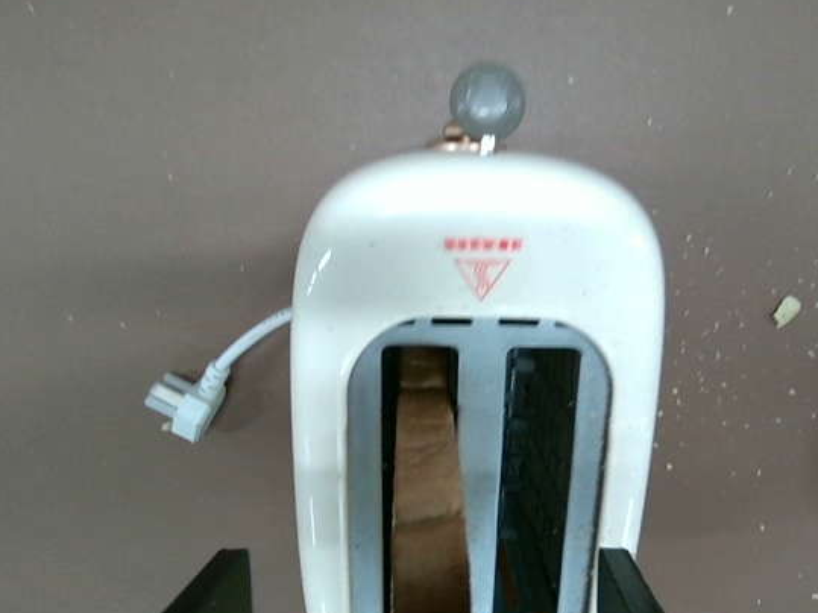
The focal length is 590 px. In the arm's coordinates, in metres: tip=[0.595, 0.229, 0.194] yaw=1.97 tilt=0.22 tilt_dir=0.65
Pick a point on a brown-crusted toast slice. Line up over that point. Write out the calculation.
Brown-crusted toast slice: pixel (428, 531)
Where the gripper would land: (426, 560)
Error right in the image ≈ 0.002 m
Error up in the image ≈ 0.018 m
Image right, in the arm's axes = (cos(yaw), sin(yaw)) = (cos(1.97), sin(1.97)) = (-0.389, 0.921)
Image up, in the arm's axes = (-sin(yaw), cos(yaw)) = (-0.921, -0.389)
Move = error right × image right + error up × image up = 0.002 × (-0.389, 0.921) + 0.018 × (-0.921, -0.389) = (-0.017, -0.005) m
New position = tip + move = (0.595, 0.229) + (-0.017, -0.005) = (0.578, 0.224) m
Distance to move = √((-0.017)² + (-0.005)²) = 0.018 m
Already lined up (within 0.02 m)? 0.018 < 0.02, so yes
